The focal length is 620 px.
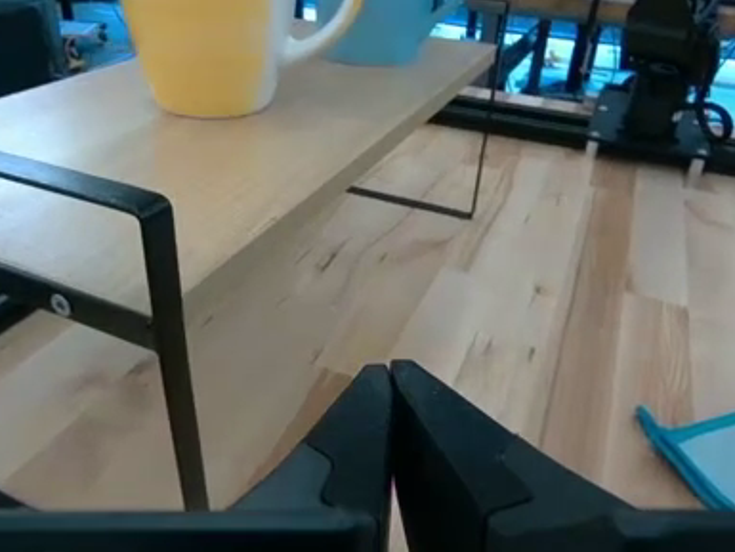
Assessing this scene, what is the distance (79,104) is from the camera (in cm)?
30.7

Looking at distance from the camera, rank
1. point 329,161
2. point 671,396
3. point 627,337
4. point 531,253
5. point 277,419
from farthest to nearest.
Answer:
point 531,253, point 627,337, point 671,396, point 277,419, point 329,161

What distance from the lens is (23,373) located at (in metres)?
0.353

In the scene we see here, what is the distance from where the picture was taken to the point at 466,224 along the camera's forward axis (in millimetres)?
553

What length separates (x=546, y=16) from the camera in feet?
6.241

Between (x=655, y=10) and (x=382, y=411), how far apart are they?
2.125ft

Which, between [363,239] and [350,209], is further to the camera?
[350,209]

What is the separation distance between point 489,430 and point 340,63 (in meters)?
0.365

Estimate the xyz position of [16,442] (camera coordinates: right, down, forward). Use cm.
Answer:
(-18.4, 8.7, 31.0)

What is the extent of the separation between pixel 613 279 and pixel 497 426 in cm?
44.4

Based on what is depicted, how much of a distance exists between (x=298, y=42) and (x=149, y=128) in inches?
3.31

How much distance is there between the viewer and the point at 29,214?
0.210 m

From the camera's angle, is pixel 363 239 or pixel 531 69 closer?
pixel 363 239

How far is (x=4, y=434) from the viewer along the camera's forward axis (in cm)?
31.3

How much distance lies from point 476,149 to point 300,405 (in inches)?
18.05

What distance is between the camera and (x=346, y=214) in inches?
21.82

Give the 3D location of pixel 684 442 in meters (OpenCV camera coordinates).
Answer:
(0.166, 0.088, 0.335)

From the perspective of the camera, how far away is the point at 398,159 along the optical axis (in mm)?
675

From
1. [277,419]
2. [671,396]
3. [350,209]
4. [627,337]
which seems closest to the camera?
[277,419]

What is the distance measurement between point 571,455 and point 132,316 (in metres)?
0.252

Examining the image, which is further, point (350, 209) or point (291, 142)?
point (350, 209)

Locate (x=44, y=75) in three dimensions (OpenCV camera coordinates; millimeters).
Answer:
(-1770, -1098, 3268)

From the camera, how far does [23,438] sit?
0.311m
